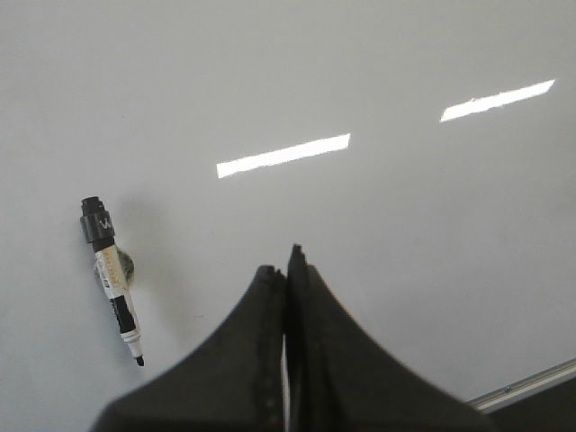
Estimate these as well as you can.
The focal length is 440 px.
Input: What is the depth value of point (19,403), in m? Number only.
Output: 0.35
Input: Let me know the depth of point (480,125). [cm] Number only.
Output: 44
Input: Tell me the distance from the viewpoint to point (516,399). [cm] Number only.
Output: 43
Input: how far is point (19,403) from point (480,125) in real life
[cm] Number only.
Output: 47
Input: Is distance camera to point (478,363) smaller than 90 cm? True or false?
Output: true
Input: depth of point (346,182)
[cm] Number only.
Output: 41
